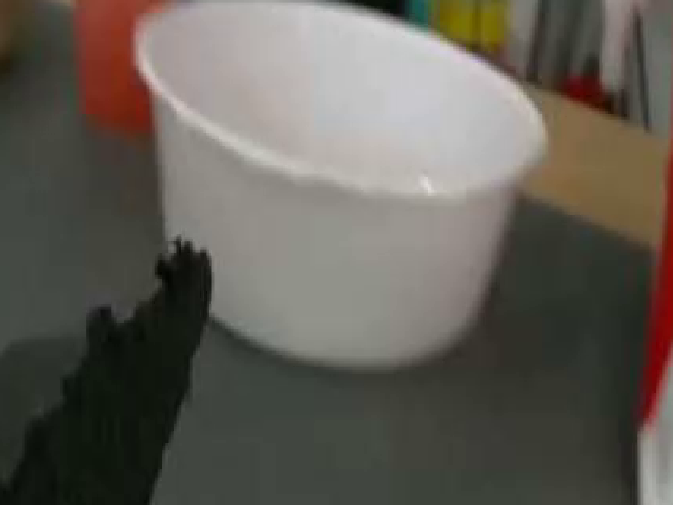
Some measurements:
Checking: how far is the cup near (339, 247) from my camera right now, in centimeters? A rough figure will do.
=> Approx. 37 cm.
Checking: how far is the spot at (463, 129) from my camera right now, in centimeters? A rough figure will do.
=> Approx. 53 cm.
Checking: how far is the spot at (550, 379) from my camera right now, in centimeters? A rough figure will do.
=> Approx. 44 cm.
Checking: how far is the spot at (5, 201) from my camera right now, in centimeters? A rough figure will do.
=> Approx. 50 cm.
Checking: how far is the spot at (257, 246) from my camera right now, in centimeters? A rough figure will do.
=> Approx. 38 cm.
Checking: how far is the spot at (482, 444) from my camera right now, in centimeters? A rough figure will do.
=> Approx. 39 cm.
